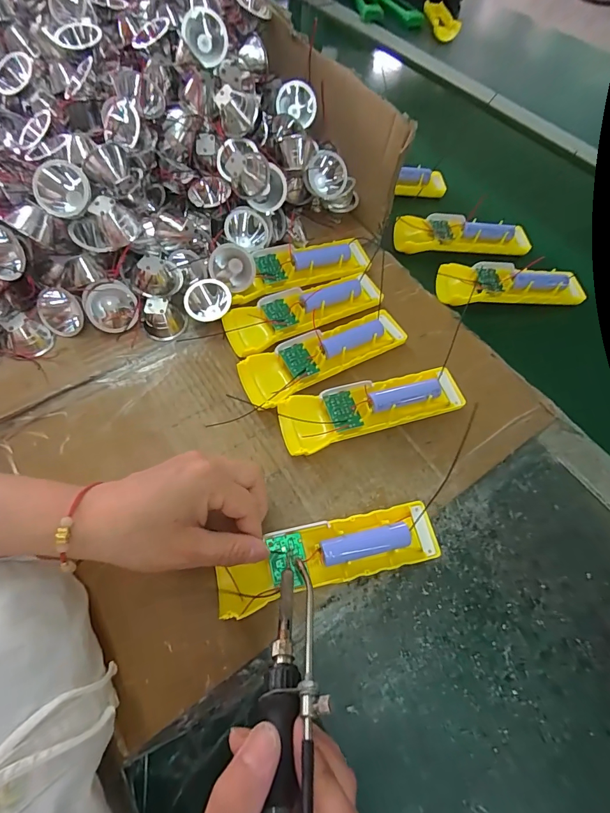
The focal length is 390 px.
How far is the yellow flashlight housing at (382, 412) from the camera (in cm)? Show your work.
Edge pixels: (280, 432), (453, 379)
Physical span ≈ 15.2 cm
Span in pixels = √((453 - 280)² + (432 - 379)²) = 181 px
Distance = focal length × physical span / span in pixels = 390 × 15.2 / 181 = 32.8 cm
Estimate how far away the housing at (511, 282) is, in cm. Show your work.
Edge pixels: (435, 286), (580, 283)
Physical span ≈ 15.8 cm
Span in pixels = √((580 - 435)² + (286 - 283)²) = 145 px
Distance = focal length × physical span / span in pixels = 390 × 15.8 / 145 = 42.5 cm
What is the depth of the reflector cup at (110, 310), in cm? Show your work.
Edge pixels: (82, 305), (139, 305)
Physical span ≈ 5.5 cm
Span in pixels = 139 - 82 = 57 px
Distance = focal length × physical span / span in pixels = 390 × 5.5 / 57 = 37.6 cm
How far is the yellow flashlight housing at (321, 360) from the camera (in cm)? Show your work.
Edge pixels: (243, 389), (392, 316)
Physical span ≈ 15.3 cm
Span in pixels = √((392 - 243)² + (389 - 316)²) = 166 px
Distance = focal length × physical span / span in pixels = 390 × 15.3 / 166 = 35.9 cm
